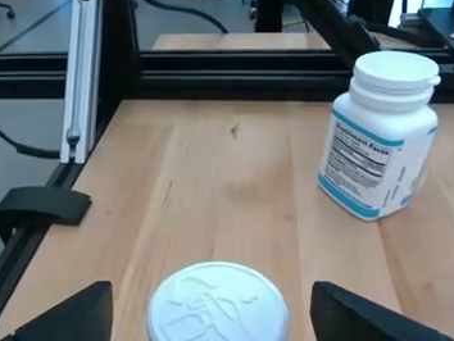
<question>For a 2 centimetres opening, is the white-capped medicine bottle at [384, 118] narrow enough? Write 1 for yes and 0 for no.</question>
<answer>0</answer>
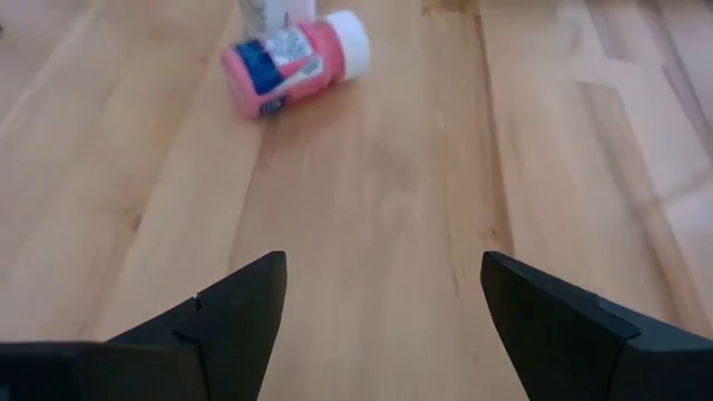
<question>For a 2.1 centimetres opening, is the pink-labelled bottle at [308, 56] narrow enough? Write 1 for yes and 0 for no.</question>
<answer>0</answer>
